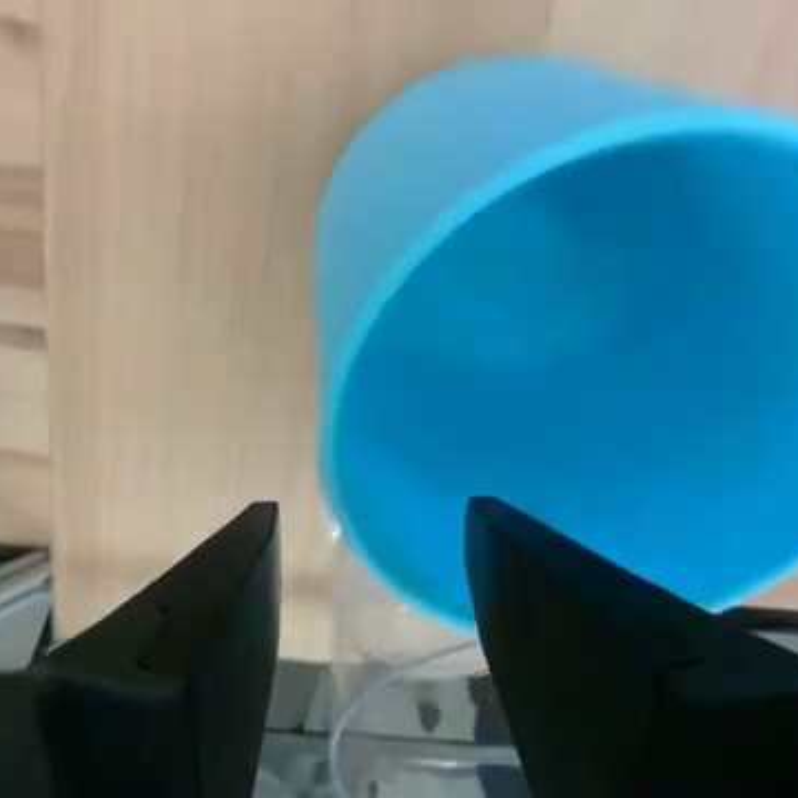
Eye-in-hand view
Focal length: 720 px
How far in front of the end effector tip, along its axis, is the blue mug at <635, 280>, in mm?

67 millimeters forward.

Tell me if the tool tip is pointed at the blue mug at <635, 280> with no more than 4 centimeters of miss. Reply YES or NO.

NO

